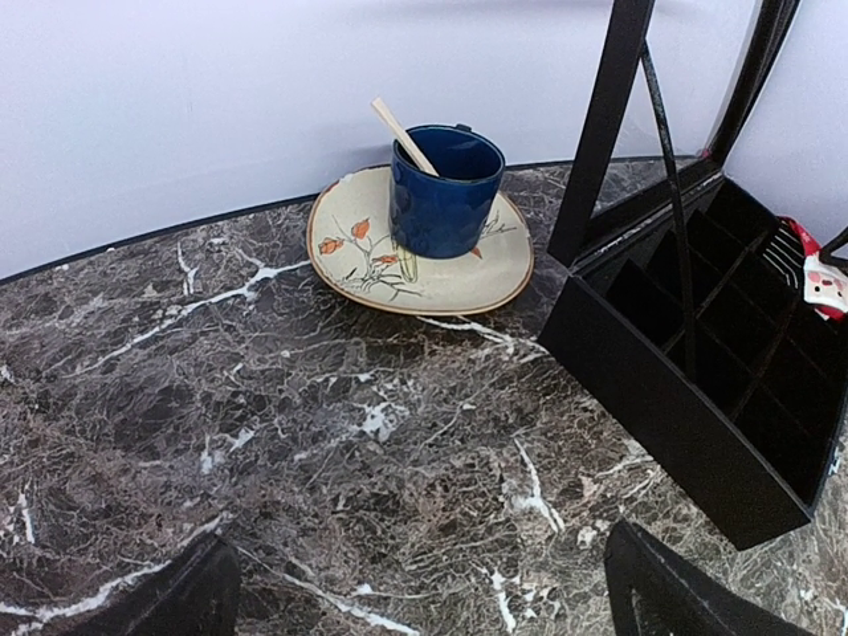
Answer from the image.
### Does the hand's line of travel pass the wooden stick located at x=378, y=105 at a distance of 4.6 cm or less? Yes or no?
no

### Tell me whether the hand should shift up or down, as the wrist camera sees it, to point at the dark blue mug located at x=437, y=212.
up

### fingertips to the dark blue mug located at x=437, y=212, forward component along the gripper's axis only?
28.3 cm

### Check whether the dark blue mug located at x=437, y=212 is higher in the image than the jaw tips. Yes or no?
yes

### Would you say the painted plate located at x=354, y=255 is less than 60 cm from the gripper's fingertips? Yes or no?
yes

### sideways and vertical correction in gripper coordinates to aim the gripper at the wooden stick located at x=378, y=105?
2.9 cm left and 10.4 cm up

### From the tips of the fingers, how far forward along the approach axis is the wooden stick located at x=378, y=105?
30.4 cm

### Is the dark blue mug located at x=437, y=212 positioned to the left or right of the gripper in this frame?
right

